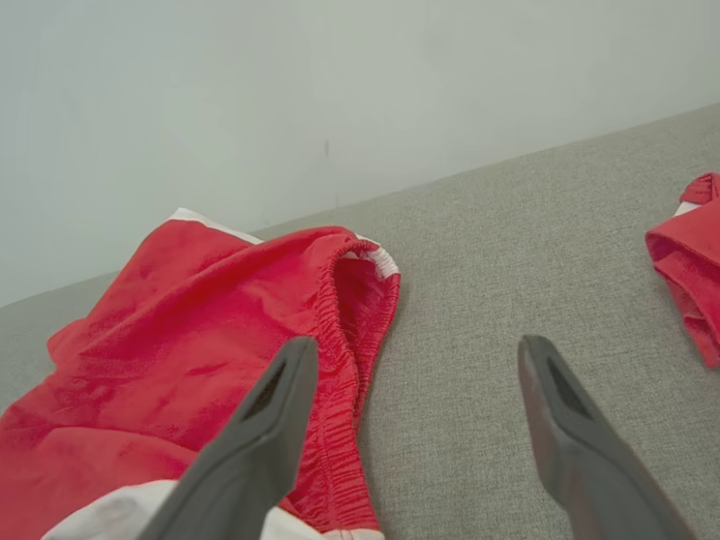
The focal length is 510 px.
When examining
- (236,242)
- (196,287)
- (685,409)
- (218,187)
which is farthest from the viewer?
(218,187)

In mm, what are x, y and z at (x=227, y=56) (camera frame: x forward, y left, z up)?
(567, 137, 223)

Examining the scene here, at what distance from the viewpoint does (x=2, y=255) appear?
2.559 ft

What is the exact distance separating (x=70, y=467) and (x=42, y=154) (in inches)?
20.67

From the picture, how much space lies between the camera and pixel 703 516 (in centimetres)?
15.1

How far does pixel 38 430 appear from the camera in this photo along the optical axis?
298mm

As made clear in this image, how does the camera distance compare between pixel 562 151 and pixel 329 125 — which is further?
pixel 329 125

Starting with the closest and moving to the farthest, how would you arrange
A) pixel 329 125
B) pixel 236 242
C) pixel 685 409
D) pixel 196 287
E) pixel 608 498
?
1. pixel 608 498
2. pixel 685 409
3. pixel 196 287
4. pixel 236 242
5. pixel 329 125

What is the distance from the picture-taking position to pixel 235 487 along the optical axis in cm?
7.2

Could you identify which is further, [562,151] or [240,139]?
[240,139]

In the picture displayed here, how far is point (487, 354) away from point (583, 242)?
0.093 meters

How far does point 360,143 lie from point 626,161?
328mm

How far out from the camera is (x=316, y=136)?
602 millimetres

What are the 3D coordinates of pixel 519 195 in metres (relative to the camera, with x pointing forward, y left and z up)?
(0.347, -0.111, 0.053)

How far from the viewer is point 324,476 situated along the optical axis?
0.679ft

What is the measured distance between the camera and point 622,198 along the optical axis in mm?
296

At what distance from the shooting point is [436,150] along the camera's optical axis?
58.7 centimetres

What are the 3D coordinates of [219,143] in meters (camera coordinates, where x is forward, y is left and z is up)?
(0.627, 0.161, 0.147)

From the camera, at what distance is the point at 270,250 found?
33.9cm

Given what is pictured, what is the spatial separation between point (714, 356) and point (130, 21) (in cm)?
60.4

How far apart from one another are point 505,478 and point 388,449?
5.3cm

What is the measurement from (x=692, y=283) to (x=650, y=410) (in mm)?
54

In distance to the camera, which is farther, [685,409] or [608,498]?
[685,409]
